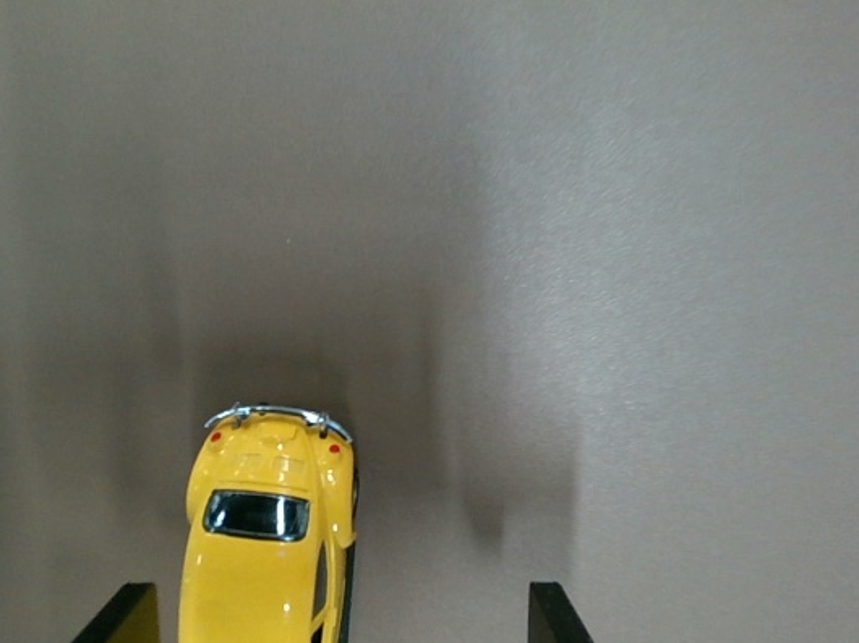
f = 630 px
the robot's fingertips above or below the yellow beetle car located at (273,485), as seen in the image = Below
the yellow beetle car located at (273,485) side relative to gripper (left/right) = Left
